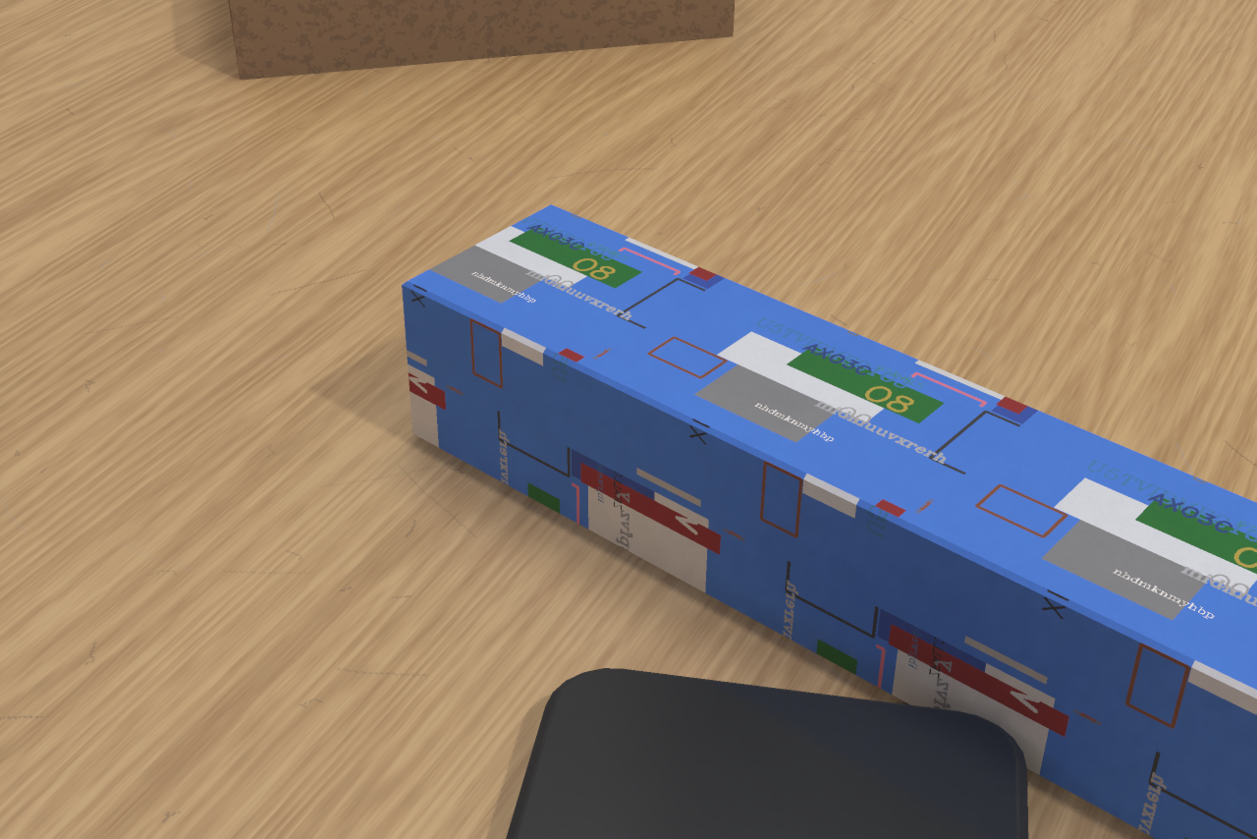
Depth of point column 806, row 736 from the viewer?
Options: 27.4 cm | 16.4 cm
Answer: 27.4 cm
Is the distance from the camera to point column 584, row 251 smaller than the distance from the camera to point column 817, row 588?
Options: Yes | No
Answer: No
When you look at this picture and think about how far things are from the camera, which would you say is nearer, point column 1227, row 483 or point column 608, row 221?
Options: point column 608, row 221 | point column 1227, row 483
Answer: point column 1227, row 483
